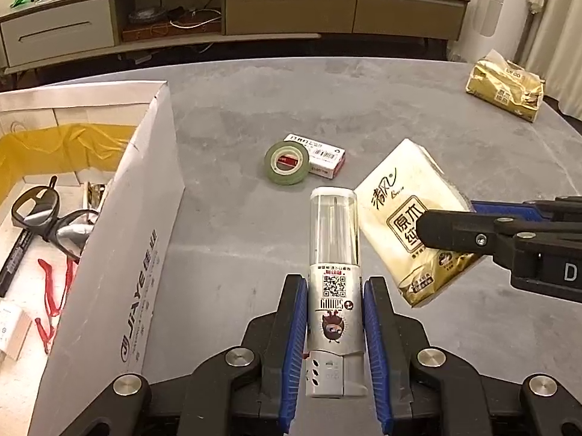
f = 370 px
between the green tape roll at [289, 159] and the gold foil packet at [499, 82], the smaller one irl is the green tape roll.
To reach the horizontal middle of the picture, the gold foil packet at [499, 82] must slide left.
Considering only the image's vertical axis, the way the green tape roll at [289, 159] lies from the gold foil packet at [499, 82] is down.
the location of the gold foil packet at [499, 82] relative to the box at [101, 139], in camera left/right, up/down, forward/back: 50 cm to the right, 13 cm up and 26 cm forward
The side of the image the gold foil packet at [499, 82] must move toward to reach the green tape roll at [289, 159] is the left.
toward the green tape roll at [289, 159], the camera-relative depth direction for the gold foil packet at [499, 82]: closer
